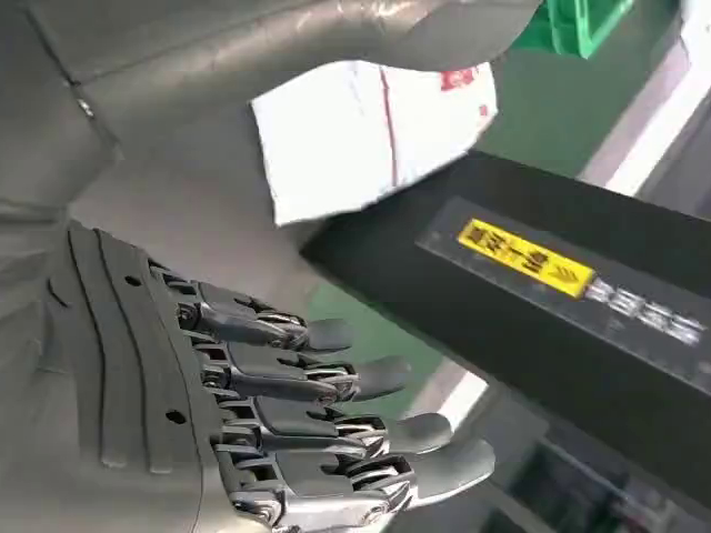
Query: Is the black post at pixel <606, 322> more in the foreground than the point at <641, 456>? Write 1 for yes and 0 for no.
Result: 0
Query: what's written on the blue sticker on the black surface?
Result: the sticker is yellow, not blue
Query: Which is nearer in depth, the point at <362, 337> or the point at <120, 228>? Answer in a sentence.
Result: Pretty sure it's the point at <120, 228>.
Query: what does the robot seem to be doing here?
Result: it looks like it's handling or sorting white packages.
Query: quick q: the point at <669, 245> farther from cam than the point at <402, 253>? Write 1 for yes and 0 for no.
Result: 0
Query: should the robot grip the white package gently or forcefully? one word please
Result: gently
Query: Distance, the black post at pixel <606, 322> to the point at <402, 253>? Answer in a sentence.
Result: I'd say 150 millimeters.
